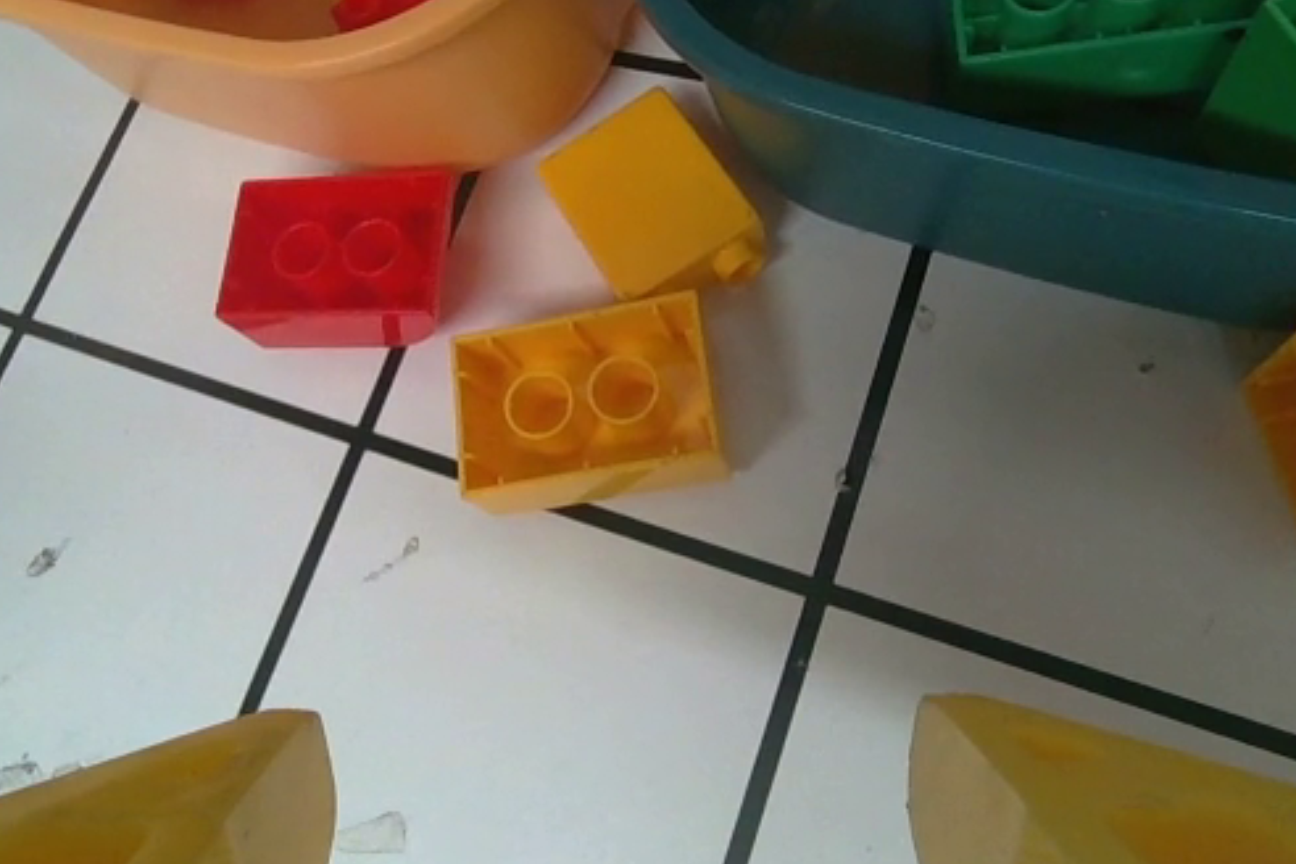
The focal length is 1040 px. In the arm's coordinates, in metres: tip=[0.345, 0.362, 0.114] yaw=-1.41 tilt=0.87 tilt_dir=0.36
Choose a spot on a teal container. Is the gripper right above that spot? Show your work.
Teal container: pixel (989, 183)
Spot straight below the gripper: (746, 777)
Offset right in the picture ~ 0.048 m
Offset up in the picture ~ 0.077 m
Picture right, in the arm's axes = (cos(yaw), sin(yaw)) = (cos(-1.41), sin(-1.41)) = (0.160, -0.987)
Picture up, in the arm's axes = (-sin(yaw), cos(yaw)) = (0.987, 0.160)
Move = offset right * picture right + offset up * picture up = 0.048 * (0.160, -0.987) + 0.077 * (0.987, 0.160) = (0.084, -0.035) m
New position = tip + move = (0.345, 0.362) + (0.084, -0.035) = (0.429, 0.327) m
Distance to move = sqrt(0.084**2 + (-0.035)**2) = 0.091 m
Lined up (within 0.02 m)? 0.091 >= 0.02, so no
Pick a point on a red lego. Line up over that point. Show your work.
Red lego: pixel (335, 256)
Spot straight below the gripper: (746, 777)
Offset right in the picture ~ -0.073 m
Offset up in the picture ~ 0.101 m
Picture right, in the arm's axes = (cos(yaw), sin(yaw)) = (cos(-1.41), sin(-1.41)) = (0.160, -0.987)
Picture up, in the arm's axes = (-sin(yaw), cos(yaw)) = (0.987, 0.160)
Move = offset right * picture right + offset up * picture up = -0.073 * (0.160, -0.987) + 0.101 * (0.987, 0.160) = (0.088, 0.088) m
New position = tip + move = (0.345, 0.362) + (0.088, 0.088) = (0.433, 0.450) m
Distance to move = sqrt(0.088**2 + 0.088**2) = 0.124 m
Already lined up (within 0.02 m)? 0.124 >= 0.02, so no
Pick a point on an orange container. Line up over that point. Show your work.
Orange container: pixel (359, 90)
Spot straight below the gripper: (746, 777)
Offset right in the picture ~ -0.052 m
Offset up in the picture ~ 0.113 m
Picture right, in the arm's axes = (cos(yaw), sin(yaw)) = (cos(-1.41), sin(-1.41)) = (0.160, -0.987)
Picture up, in the arm's axes = (-sin(yaw), cos(yaw)) = (0.987, 0.160)
Move = offset right * picture right + offset up * picture up = -0.052 * (0.160, -0.987) + 0.113 * (0.987, 0.160) = (0.103, 0.069) m
New position = tip + move = (0.345, 0.362) + (0.103, 0.069) = (0.448, 0.431) m
Distance to move = sqrt(0.103**2 + 0.069**2) = 0.124 m
Already lined up (within 0.02 m)? 0.124 >= 0.02, so no
